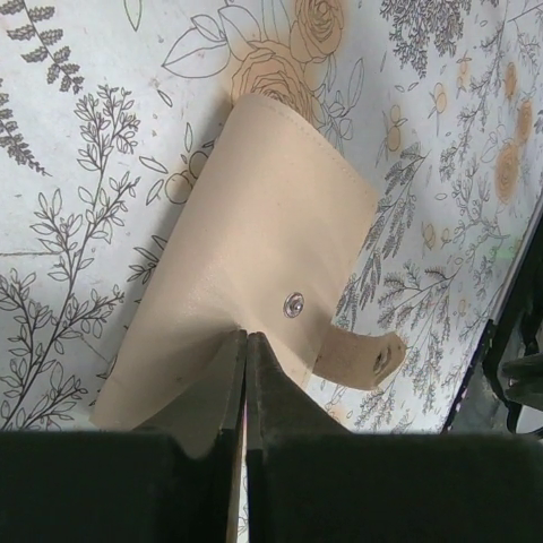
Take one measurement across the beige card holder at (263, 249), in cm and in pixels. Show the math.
True size ≈ 8.4 cm
Opposite edges: (163, 252), (400, 361)
Apparent size = √((400 - 163)² + (361 - 252)²) = 261 px
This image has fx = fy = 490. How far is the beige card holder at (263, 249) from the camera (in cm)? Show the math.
Distance = focal length × true size / apparent size = 490 × 8.4 / 261 = 15.8 cm
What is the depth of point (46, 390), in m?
0.125
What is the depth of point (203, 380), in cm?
10.1
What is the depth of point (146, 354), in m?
0.135
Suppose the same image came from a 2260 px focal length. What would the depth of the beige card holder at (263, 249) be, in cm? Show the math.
Distance = focal length × true size / apparent size = 2260 × 8.4 / 261 = 72.7 cm
